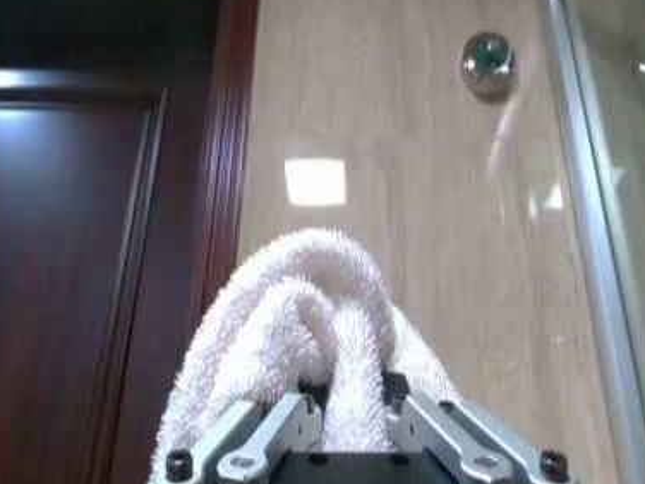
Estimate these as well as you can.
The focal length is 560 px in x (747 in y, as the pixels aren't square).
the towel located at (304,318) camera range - 183 mm
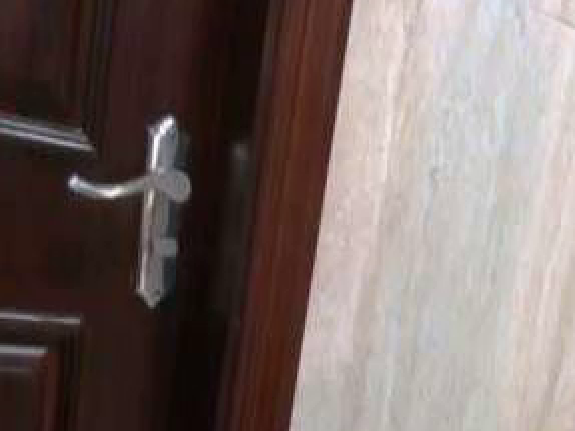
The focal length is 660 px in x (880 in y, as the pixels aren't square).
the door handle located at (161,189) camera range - 656 mm
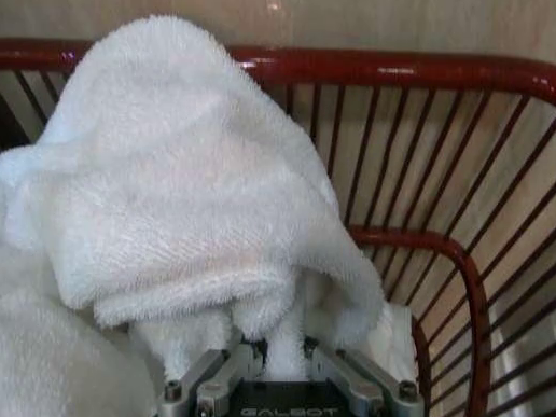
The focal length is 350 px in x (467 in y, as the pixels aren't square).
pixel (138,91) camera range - 184 mm
